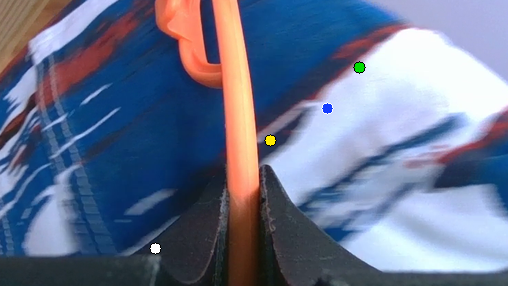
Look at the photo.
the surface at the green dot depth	0.151 m
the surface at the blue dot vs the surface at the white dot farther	the surface at the blue dot
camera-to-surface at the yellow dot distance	0.156 m
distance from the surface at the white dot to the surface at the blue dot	0.089 m
